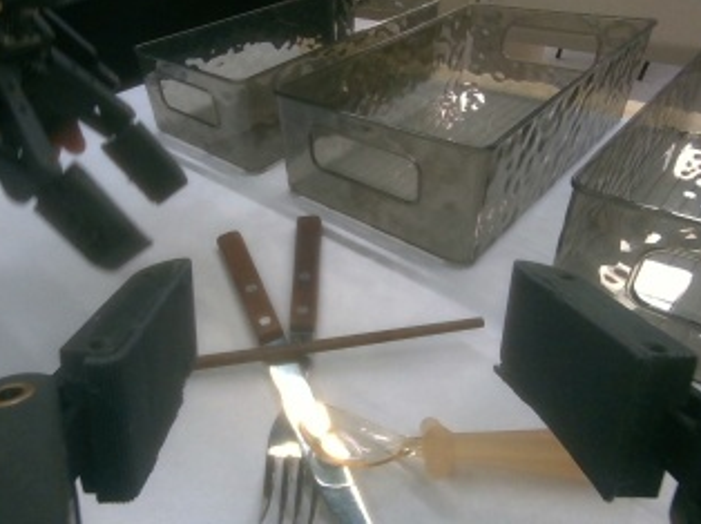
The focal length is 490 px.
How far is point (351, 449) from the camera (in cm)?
20.1
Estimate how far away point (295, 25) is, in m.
0.545
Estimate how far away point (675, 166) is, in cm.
34.4
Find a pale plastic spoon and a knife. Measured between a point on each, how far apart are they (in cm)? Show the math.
Pale plastic spoon: at (349, 442), depth ≈ 20.4 cm
Knife: at (300, 406), depth ≈ 21.8 cm
Difference across the image ≈ 2.3 cm
Depth difference = 21.8 - 20.4 = 1.4 cm
Straight-line distance = sqrt(difference across the image^2 + depth difference^2) = sqrt(2.3^2 + 1.4^2) = 2.7 cm
